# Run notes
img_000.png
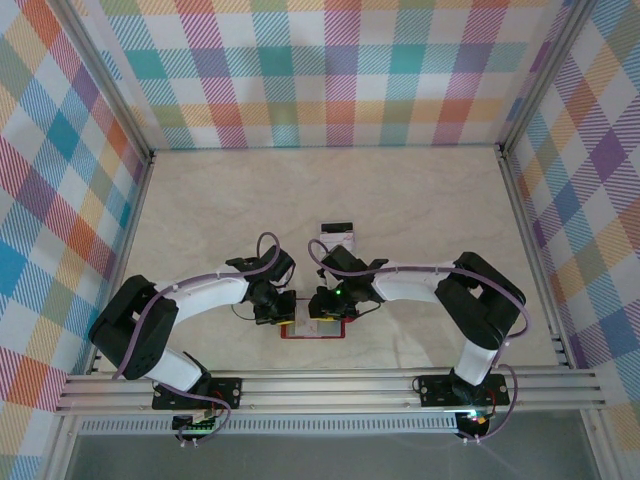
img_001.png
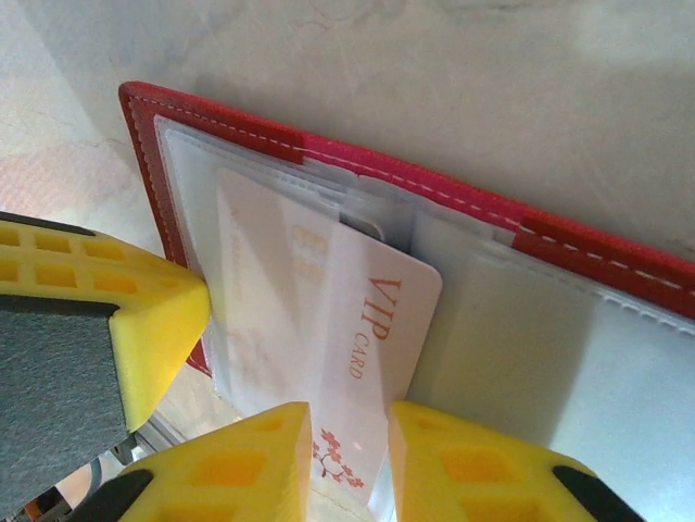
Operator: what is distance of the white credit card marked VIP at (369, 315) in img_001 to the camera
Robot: 0.088 m
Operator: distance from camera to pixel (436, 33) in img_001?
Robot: 0.066 m
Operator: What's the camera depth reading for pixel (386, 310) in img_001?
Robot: 0.085 m
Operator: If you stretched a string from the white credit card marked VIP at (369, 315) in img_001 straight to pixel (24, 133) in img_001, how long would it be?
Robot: 0.194 m
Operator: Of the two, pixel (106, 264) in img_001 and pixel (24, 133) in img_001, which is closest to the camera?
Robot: pixel (106, 264) in img_001
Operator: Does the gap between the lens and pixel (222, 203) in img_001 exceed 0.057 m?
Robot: yes
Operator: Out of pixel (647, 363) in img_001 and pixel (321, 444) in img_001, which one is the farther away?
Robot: pixel (321, 444) in img_001
